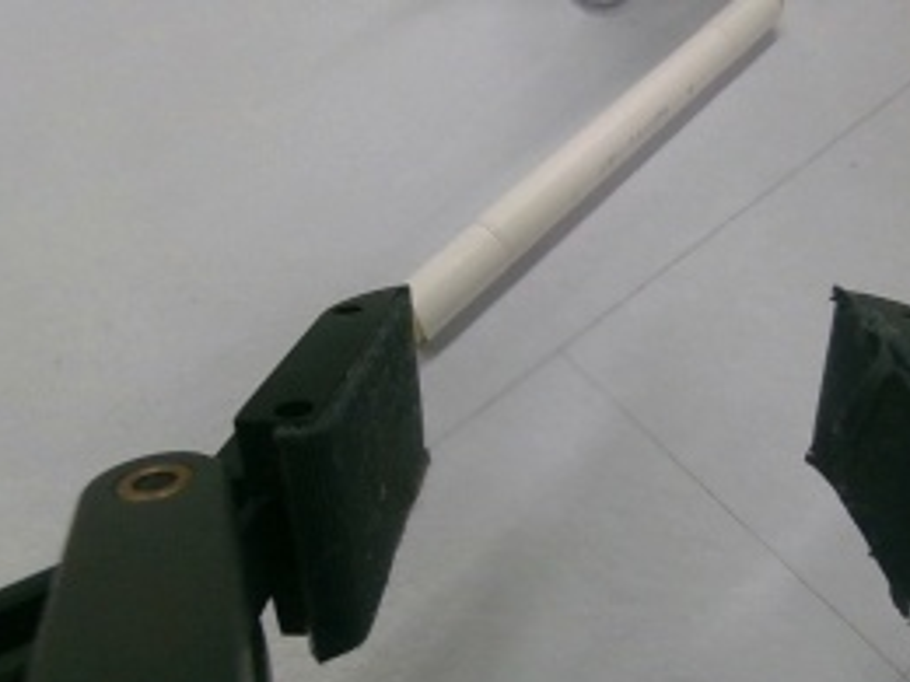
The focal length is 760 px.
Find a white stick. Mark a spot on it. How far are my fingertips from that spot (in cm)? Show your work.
Where the fingertips would meet: pixel (604, 387), depth ≈ 10.8 cm
White stick: pixel (600, 148), depth ≈ 18.1 cm
Ahead = object depth − fingertip depth = 18.1 − 10.8 = 7.3 cm
Right of the fingertips ≈ 0.2 cm
Down from the fingertips ≈ -6.0 cm
Distance = √(ahead² + right² + down²) = √(7.3² + 0.2² + (-6.0)²) = 9.5 cm
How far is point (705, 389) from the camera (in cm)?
16.2
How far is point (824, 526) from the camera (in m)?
0.149
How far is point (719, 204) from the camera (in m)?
0.186
